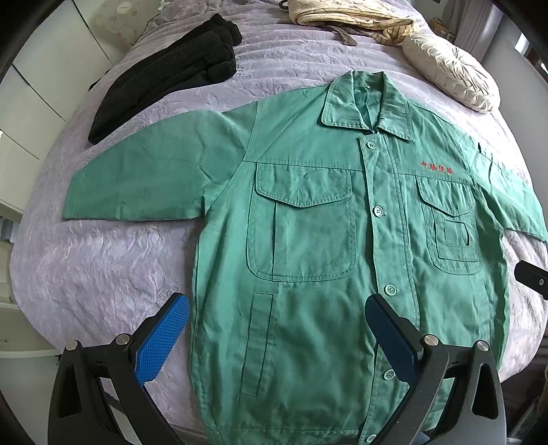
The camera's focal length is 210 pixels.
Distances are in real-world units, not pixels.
need distance the spot at pixel (178, 116) to the spot at pixel (440, 285)
approx. 48.3 cm
How far apart, point to point, are the spot at pixel (271, 251) and the spot at pixel (187, 123)?
approx. 26.4 cm
Please report the distance between the lens and the spot at pixel (178, 116).
approx. 31.8 cm
How far is the spot at pixel (440, 285) from me, looking through this camera?
approx. 19.5 cm
How far from the camera would you say the spot at pixel (337, 393) is?
approx. 17.6 cm
Checking: how far is the spot at pixel (294, 292) from my camera right now?
approx. 22.7 cm
